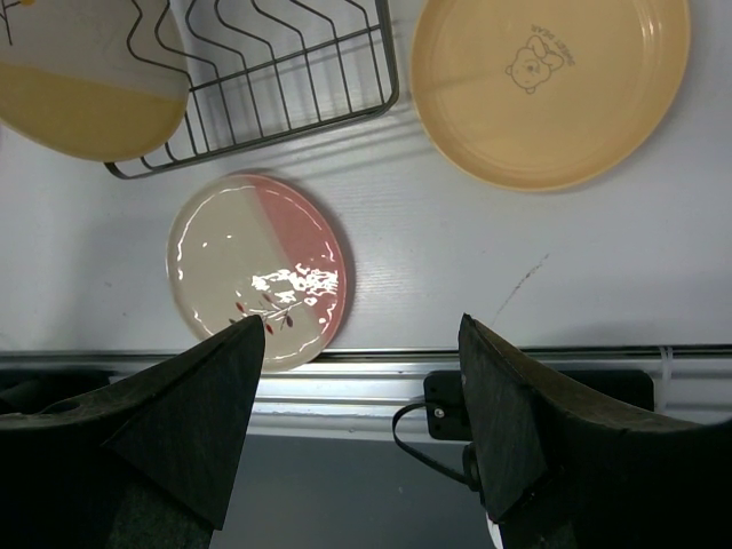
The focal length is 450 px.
What's the camera's distance to point <216, 189>? Report lengths in cm.
Answer: Its depth is about 46.2 centimetres.
At what distance from the camera does point <237, 332> appear? Report lengths in cm.
Answer: 12.6 centimetres, roughly.
Tell me how far into the scene point <408, 106> sits, measured from the camera. Report lengths in cm.
Answer: Its depth is about 39.6 centimetres.
Looking at this photo, what's the depth of point <660, 212>? Report lengths in cm.
Answer: I'd say 36.1 centimetres.
